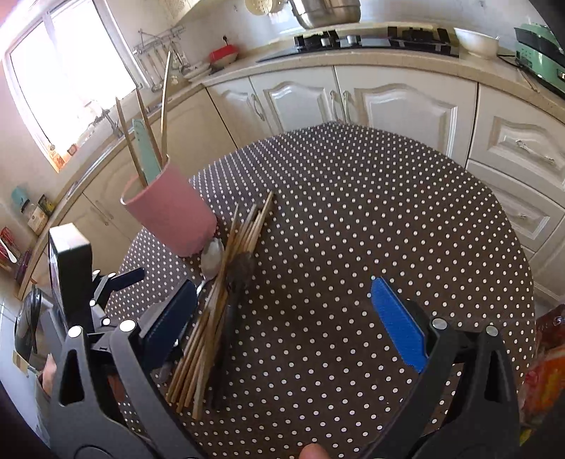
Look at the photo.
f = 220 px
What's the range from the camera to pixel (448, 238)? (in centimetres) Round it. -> 17 cm
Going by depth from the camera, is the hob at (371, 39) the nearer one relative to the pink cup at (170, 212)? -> no
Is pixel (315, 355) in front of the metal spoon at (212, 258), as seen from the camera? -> yes
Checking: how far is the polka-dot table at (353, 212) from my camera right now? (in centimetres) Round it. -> 23 cm
